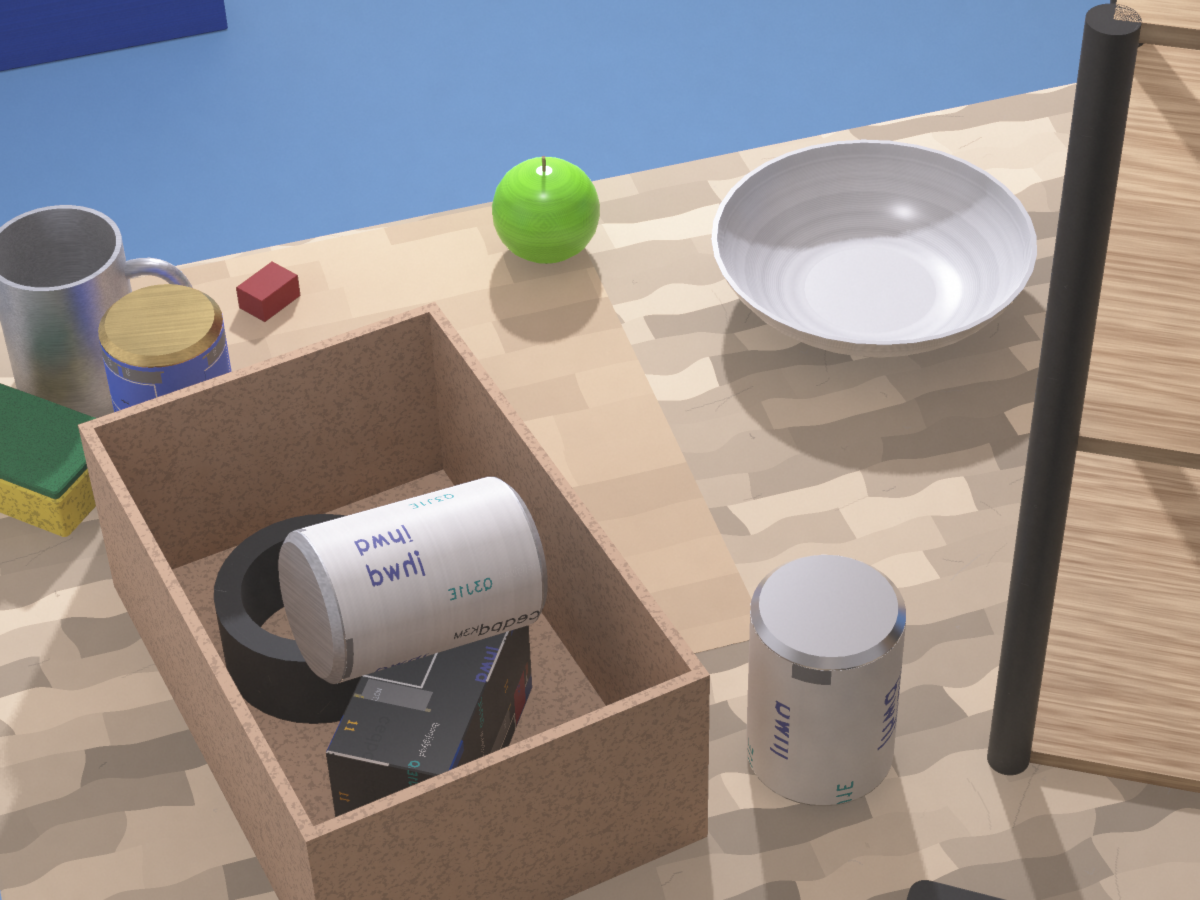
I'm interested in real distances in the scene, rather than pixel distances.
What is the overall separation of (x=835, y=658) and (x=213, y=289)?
21.43 inches

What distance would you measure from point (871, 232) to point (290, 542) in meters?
0.53

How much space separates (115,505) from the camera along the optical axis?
1.27 m

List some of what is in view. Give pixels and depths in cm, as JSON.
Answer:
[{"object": "block", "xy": [268, 291], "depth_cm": 152.3}, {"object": "can", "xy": [412, 578], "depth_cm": 116.6}]

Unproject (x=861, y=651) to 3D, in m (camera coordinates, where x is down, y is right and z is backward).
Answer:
(0.094, 0.122, -1.182)

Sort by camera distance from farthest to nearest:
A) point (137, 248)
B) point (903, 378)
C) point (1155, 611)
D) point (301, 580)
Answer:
point (137, 248), point (903, 378), point (1155, 611), point (301, 580)

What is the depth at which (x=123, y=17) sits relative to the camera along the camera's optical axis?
9.884 feet

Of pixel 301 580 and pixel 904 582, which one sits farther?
pixel 904 582

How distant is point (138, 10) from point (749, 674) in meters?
1.99

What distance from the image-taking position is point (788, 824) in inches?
49.13

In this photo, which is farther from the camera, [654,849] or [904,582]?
[904,582]

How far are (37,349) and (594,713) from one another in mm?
459

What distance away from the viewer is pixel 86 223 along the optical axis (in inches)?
57.31

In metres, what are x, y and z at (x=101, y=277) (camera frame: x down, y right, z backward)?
(-0.096, -0.277, -1.410)

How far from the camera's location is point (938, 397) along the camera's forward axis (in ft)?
4.82

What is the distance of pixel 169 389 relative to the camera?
133.7cm

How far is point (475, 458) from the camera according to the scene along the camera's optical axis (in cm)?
136.3

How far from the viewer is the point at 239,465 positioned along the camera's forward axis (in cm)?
135.3
